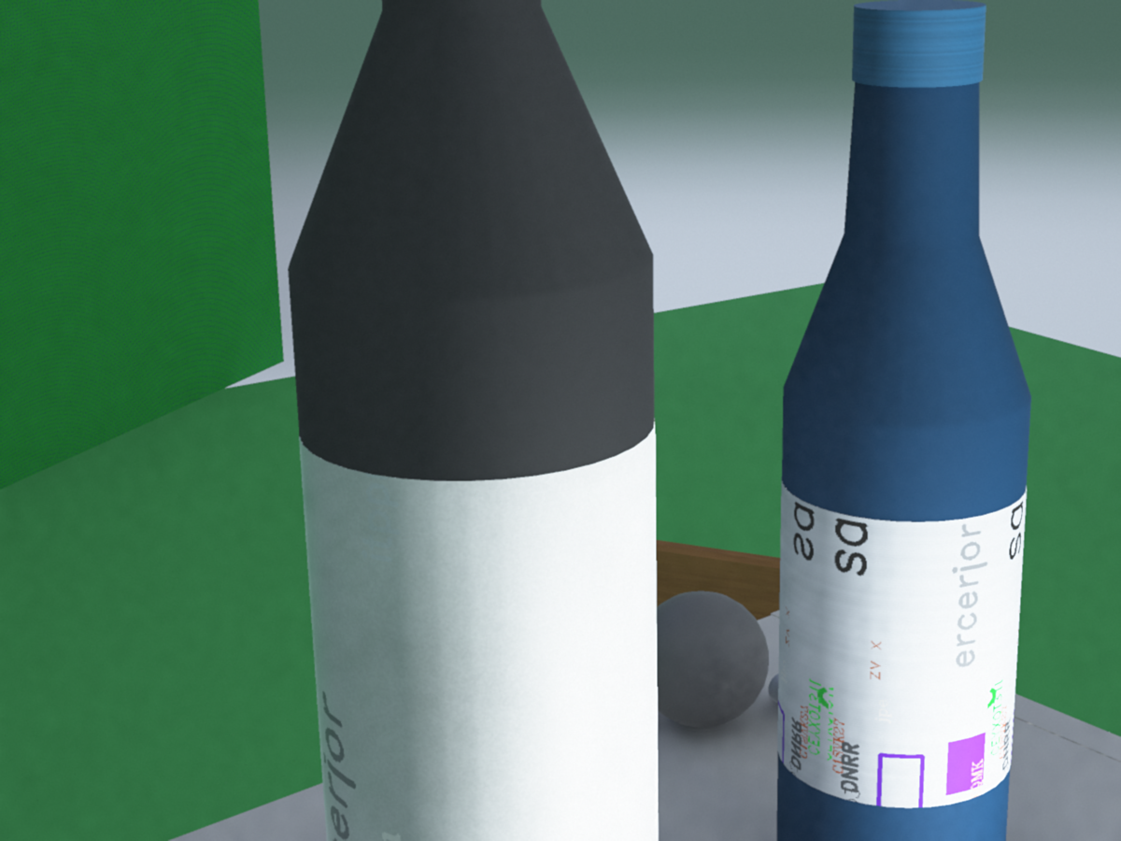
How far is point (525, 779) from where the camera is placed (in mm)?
374

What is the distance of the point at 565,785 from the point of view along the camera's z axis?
378mm

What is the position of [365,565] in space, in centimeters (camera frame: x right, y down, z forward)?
(-3.9, 2.9, 36.6)

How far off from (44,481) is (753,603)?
129.97 inches

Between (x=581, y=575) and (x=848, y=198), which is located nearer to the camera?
(x=581, y=575)

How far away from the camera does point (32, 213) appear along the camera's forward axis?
15.623ft

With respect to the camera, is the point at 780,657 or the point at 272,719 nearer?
the point at 780,657

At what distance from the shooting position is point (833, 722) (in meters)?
0.448

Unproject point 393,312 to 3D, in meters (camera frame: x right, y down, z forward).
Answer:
(-0.032, -0.021, 0.346)

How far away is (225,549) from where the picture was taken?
4311 millimetres

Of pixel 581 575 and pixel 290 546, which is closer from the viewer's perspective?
pixel 581 575

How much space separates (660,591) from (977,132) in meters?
1.560

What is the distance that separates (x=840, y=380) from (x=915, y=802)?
0.353 feet

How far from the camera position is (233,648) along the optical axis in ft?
12.362

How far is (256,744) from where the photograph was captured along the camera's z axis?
335.9cm

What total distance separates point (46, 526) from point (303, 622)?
37.60 inches

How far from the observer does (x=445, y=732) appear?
37.0 centimetres

